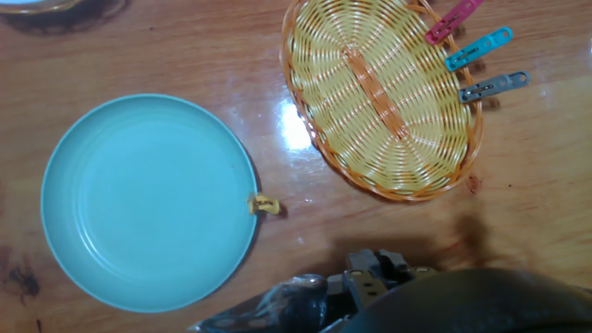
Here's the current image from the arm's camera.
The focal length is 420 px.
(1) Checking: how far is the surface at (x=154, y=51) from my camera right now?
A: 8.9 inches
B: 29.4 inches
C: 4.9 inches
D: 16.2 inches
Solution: D: 16.2 inches
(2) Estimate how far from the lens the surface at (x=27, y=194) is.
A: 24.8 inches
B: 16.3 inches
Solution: B: 16.3 inches
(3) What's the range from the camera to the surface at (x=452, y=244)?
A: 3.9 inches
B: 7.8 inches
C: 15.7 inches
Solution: C: 15.7 inches
